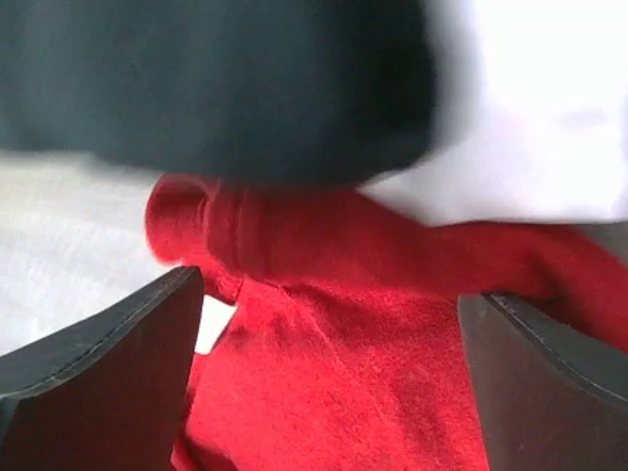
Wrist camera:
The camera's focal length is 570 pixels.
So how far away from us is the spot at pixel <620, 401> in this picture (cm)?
6.7 centimetres.
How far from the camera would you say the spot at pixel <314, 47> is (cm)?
8.4 centimetres.
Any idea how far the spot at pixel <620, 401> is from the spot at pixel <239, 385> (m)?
0.147 metres.
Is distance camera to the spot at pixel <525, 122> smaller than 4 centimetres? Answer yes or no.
No.
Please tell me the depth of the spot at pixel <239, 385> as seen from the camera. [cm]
19.7 centimetres.
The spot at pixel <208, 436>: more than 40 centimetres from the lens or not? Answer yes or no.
No.
